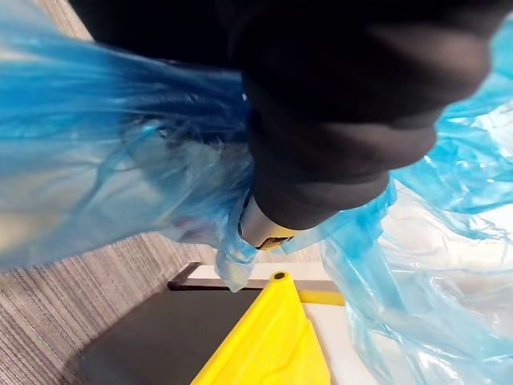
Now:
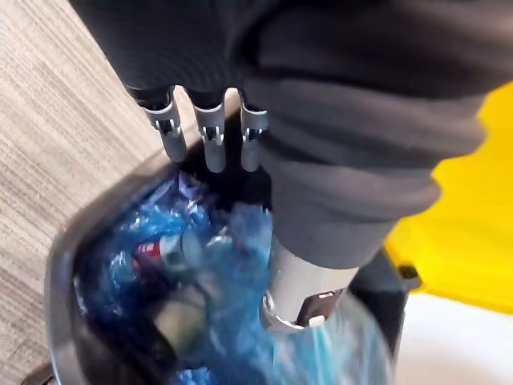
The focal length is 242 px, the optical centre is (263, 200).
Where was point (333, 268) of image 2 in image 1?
on the gripper
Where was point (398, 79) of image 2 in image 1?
on the gripper
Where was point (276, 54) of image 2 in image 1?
on the gripper
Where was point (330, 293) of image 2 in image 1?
on the gripper
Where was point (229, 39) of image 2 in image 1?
on the gripper
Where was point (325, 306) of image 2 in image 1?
on the gripper
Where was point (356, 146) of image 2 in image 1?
on the gripper
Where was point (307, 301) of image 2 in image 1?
on the gripper
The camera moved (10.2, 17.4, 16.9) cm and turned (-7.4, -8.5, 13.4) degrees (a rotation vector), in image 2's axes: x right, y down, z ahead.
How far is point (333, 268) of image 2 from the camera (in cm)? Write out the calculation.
Same point in image 1: it moves with the camera, so can't triangulate
Depth ≈ 8.1 cm
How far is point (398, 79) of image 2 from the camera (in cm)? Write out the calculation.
Same point in image 1: it moves with the camera, so can't triangulate
Depth ≈ 4.8 cm
